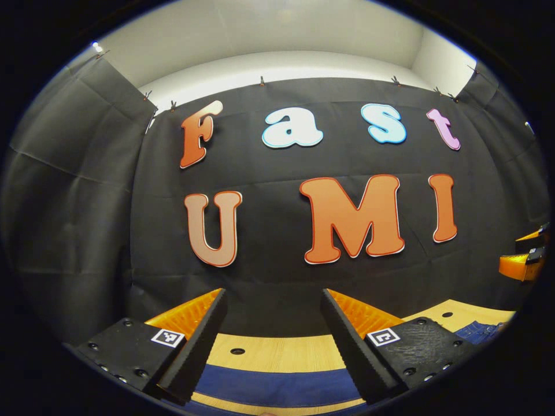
Along the camera's viewing axis, the point at x=177, y=275 is 70.1 cm out.
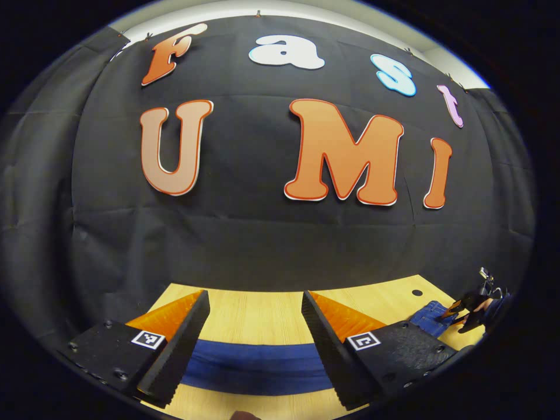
Along the camera's viewing axis, the point at x=116, y=215 is 46.7 cm out.
